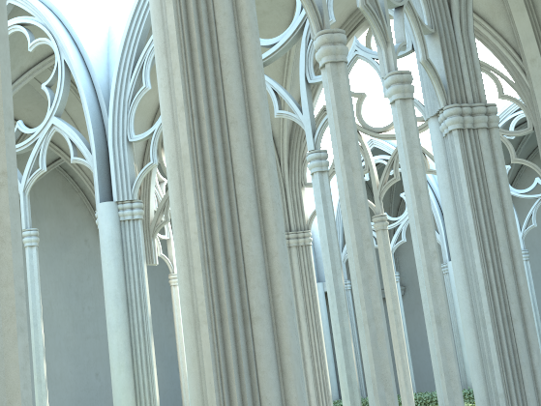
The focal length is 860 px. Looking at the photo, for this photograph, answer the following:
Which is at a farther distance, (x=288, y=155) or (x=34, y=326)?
(x=288, y=155)

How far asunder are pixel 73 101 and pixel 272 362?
12.7 metres

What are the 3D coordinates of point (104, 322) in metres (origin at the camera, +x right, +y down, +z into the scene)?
(-4.37, 3.15, 22.25)

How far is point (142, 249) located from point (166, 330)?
1405 cm

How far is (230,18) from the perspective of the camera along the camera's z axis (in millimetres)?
4712

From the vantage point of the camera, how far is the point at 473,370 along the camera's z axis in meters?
8.47

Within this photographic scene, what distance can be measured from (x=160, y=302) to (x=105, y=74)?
13.5 meters

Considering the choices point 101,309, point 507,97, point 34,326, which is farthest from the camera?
point 101,309

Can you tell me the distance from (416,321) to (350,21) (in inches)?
560

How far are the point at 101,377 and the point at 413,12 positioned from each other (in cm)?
1581

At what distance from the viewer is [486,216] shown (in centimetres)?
847

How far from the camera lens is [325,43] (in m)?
6.32

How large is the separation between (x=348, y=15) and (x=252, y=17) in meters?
10.4

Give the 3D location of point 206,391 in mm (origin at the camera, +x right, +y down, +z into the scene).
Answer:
(-320, 942, 4281)

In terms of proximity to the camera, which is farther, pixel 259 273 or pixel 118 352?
pixel 118 352

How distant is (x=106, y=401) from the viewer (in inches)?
855

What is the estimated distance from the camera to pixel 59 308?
68.7 feet

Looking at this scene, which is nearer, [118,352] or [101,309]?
[118,352]

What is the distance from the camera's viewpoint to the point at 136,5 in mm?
11094

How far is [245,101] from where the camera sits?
465 cm

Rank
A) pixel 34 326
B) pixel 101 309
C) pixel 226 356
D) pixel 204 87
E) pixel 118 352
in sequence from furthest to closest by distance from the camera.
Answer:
pixel 101 309
pixel 34 326
pixel 118 352
pixel 204 87
pixel 226 356

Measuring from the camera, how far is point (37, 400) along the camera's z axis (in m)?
11.4

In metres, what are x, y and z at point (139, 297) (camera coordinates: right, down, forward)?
(-1.65, 1.19, 10.72)
